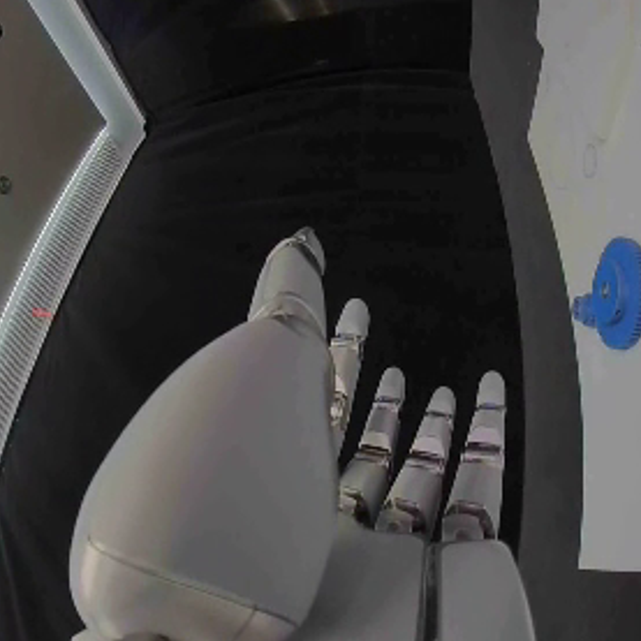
the spot at (128, 225) distance to camera ... 101.5 cm
the spot at (452, 179) depth ... 73.7 cm
closer: the spot at (292, 160) or the spot at (403, 239) ... The spot at (403, 239)
camera-to-spot at (133, 52) distance ... 106.9 cm
the spot at (408, 170) depth estimate ... 77.9 cm
